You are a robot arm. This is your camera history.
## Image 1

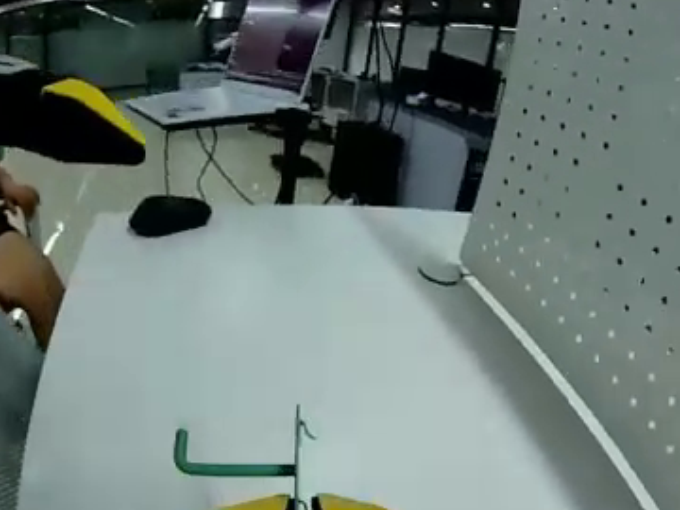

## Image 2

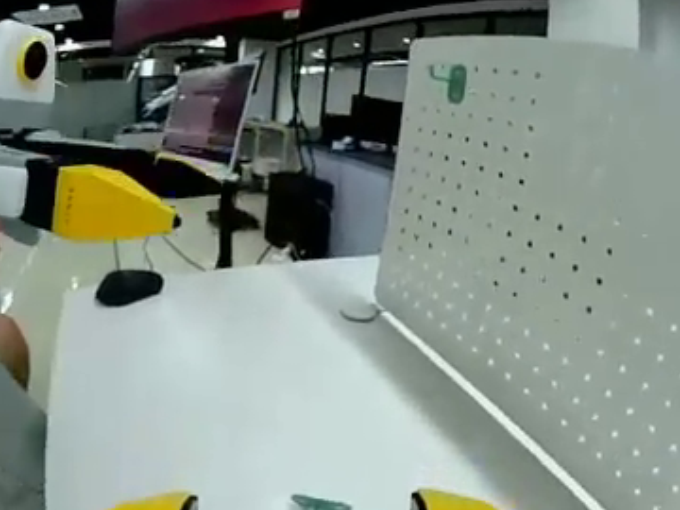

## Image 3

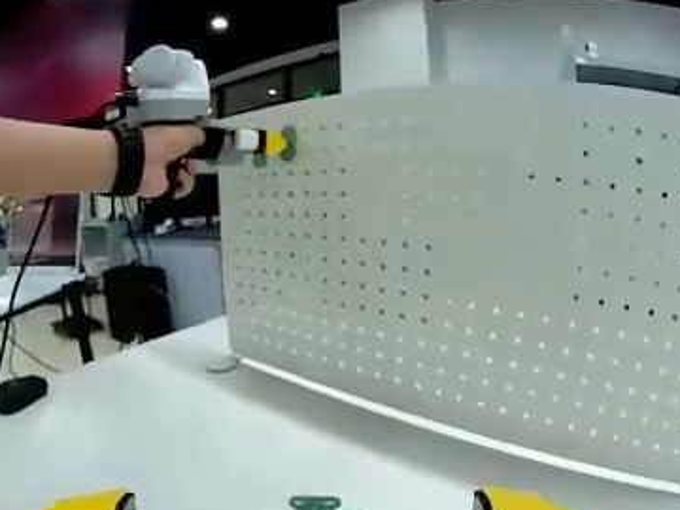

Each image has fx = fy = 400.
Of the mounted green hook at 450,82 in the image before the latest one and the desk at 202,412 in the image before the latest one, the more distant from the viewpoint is the mounted green hook.
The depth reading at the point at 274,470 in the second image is 276 millimetres.
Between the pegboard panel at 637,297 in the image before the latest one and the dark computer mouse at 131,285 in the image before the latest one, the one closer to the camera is the pegboard panel.
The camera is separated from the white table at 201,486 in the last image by 310 millimetres.
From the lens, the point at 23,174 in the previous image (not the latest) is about 117 millimetres away.
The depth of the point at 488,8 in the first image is 3762 millimetres.
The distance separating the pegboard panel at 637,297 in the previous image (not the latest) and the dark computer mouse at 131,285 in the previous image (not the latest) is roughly 565 millimetres.
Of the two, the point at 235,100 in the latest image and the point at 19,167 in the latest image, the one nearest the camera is the point at 19,167 in the latest image.
